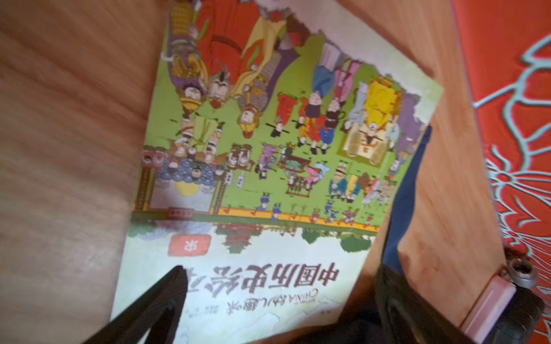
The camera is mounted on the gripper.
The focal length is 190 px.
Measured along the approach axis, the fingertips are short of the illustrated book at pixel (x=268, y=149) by 0.05 m.
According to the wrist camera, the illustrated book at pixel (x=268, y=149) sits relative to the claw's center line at 0.04 m up.
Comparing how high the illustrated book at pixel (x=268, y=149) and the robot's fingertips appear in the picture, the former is higher.
